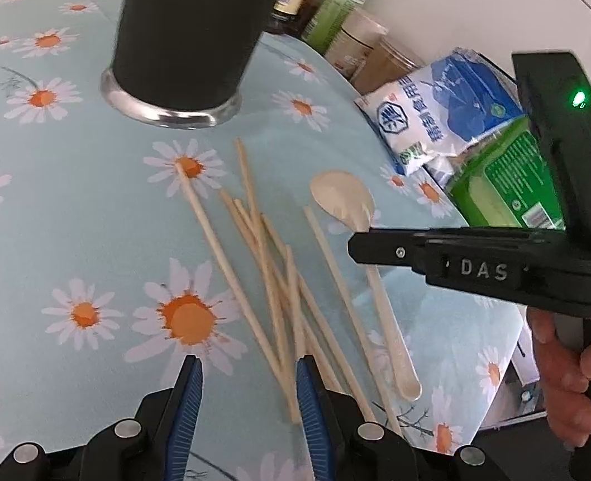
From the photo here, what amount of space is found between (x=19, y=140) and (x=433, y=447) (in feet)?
1.138

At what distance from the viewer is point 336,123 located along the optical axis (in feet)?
1.112

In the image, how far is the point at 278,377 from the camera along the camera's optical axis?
0.557 ft

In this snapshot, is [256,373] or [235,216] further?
[235,216]

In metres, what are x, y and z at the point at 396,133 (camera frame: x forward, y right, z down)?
(0.350, 0.110, -0.116)

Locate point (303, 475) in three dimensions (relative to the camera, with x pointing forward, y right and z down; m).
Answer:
(0.146, 0.007, 0.117)

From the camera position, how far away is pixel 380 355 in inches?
8.23

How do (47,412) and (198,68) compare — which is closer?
(47,412)

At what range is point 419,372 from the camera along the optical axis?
0.218 meters

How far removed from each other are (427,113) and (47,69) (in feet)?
1.239

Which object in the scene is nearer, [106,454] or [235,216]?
[106,454]

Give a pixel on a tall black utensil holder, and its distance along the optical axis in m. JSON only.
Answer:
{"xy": [194, 1], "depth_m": 0.163}

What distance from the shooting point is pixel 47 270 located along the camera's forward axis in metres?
0.140

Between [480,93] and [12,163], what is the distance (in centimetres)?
42.4

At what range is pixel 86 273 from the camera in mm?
150

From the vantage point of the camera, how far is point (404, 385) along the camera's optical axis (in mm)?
205

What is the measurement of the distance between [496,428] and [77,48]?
1.209 meters

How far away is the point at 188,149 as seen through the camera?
8.94 inches
